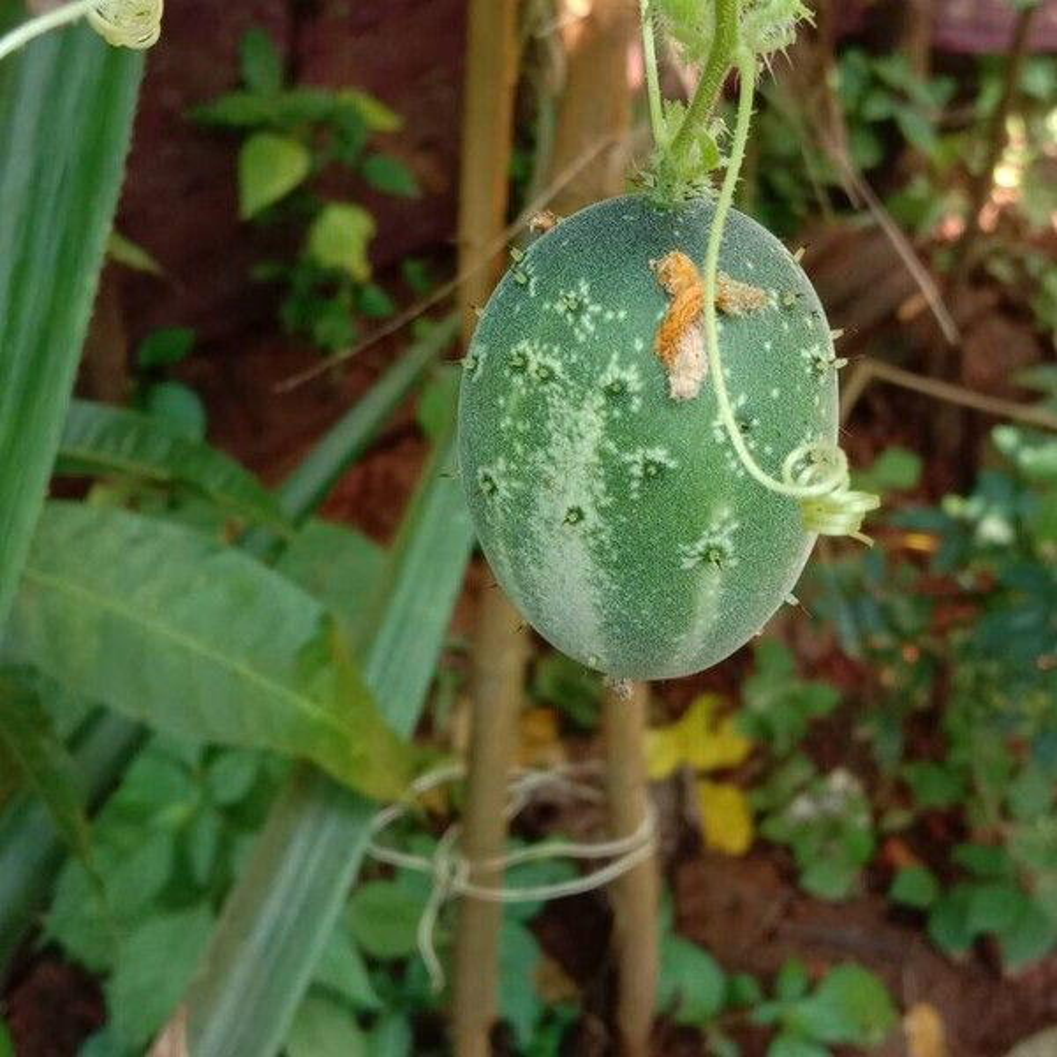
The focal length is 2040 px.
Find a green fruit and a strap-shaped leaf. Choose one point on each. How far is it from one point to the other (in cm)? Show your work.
Green fruit: pixel (633, 451), depth: about 20.8 cm
Strap-shaped leaf: pixel (325, 811), depth: about 34.2 cm
Gap in the image plane: about 7.1 cm
Depth gap = 34.2 - 20.8 = 13.4 cm
Distance = sqrt(gap in the image plane^2 + depth gap^2) = sqrt(7.1^2 + 13.4^2) = 15.2 cm
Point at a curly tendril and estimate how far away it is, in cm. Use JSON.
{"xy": [805, 460], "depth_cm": 21.4}
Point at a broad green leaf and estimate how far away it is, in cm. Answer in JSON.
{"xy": [198, 642], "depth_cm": 32.8}
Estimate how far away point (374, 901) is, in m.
0.46
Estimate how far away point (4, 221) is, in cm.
27.1
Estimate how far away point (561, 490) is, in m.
0.21
